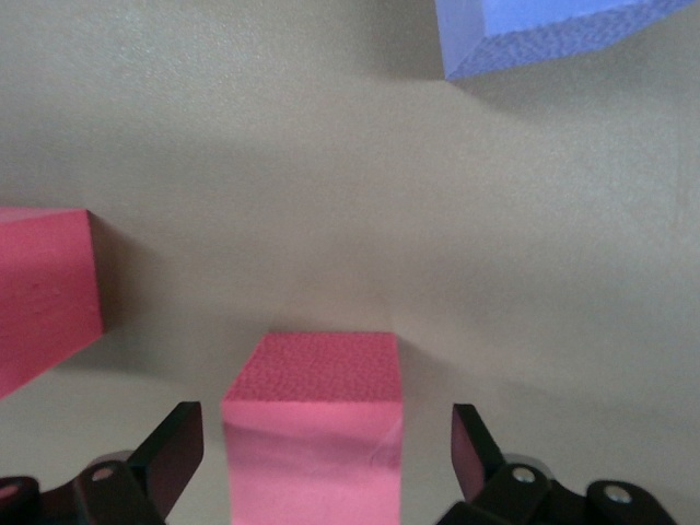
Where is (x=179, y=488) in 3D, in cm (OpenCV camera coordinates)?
(-5.5, 7.0, 13.3)

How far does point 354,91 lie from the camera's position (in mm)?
169

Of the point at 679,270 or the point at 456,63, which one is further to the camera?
the point at 679,270

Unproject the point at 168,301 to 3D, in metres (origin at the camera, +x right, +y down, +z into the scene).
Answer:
(-0.084, 0.016, 0.194)

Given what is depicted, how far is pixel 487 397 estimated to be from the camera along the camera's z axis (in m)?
0.197

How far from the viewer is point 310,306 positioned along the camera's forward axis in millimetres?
191

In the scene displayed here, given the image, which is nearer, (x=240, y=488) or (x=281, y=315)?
(x=240, y=488)

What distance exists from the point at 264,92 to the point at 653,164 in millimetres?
160

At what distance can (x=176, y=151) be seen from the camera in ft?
0.583

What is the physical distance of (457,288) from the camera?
18.6cm

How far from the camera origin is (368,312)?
0.191 metres

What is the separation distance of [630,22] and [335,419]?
0.491 ft

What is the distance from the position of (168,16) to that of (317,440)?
16.9 cm

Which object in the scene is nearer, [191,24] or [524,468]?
[524,468]

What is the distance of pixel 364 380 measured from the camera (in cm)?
15.1

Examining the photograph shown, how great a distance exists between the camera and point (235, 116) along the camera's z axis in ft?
0.568

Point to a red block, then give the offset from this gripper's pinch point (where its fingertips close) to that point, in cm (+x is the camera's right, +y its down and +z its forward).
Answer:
[318, 406], offset (-0.1, -1.8, -2.8)

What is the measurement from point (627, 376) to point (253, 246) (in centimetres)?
17.9
